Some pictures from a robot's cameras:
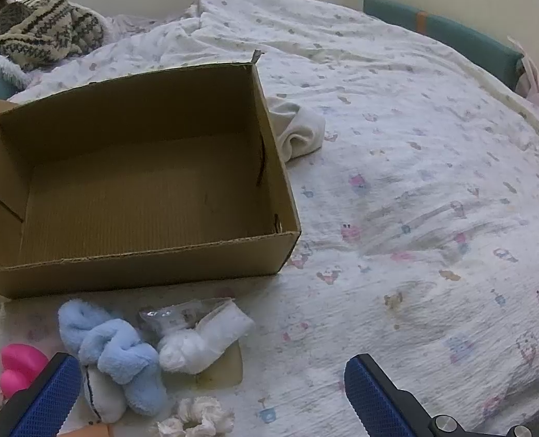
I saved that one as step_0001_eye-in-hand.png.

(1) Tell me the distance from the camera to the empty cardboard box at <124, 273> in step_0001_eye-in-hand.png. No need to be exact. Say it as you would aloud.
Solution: Twenty-two centimetres
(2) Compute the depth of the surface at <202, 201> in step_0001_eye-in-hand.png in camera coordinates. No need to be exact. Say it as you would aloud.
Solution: Thirty-two centimetres
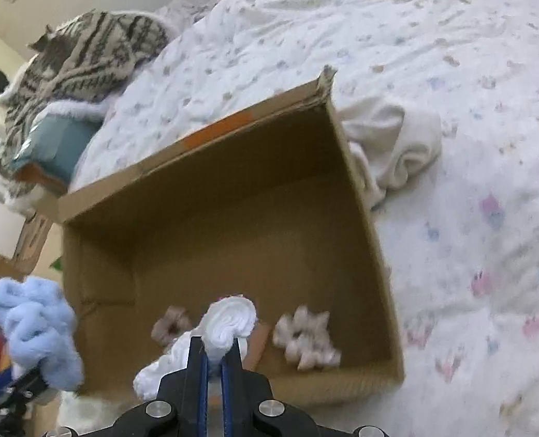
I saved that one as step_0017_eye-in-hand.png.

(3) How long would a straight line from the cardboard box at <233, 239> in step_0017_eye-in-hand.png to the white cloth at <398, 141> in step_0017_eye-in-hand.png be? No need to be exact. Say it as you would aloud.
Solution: Nineteen centimetres
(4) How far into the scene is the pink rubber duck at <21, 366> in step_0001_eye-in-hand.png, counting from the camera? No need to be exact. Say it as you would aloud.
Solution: Seventeen centimetres
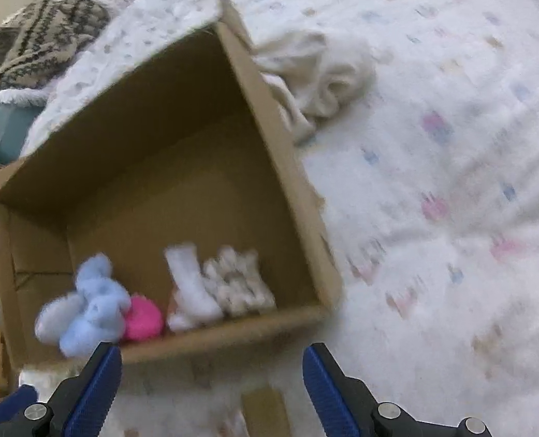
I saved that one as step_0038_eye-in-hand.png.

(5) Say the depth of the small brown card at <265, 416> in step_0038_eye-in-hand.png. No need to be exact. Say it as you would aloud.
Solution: Eighteen centimetres
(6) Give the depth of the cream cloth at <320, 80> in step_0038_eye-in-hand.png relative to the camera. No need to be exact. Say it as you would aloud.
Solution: Twenty-five centimetres
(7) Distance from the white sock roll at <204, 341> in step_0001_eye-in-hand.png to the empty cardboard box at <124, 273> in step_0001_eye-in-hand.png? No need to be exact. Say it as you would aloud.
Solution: Eight centimetres
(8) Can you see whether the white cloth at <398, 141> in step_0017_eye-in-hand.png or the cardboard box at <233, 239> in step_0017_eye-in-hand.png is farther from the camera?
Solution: The cardboard box
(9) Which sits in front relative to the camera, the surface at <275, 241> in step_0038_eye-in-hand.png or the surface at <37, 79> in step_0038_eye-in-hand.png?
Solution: The surface at <275, 241> in step_0038_eye-in-hand.png
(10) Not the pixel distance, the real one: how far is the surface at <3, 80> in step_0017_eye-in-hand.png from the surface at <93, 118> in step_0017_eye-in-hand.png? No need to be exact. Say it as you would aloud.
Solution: Two hundred eighty-three centimetres
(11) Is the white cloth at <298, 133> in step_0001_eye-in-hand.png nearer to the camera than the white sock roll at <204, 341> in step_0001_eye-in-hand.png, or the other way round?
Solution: The white sock roll
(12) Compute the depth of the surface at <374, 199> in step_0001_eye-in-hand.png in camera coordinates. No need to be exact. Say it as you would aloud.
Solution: Thirty-six centimetres
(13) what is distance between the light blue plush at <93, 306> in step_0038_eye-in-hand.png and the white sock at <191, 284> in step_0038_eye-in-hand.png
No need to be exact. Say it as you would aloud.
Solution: Eight centimetres
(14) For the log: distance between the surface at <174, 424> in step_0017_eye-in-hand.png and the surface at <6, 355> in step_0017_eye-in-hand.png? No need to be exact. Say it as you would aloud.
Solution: One hundred seventy-three centimetres
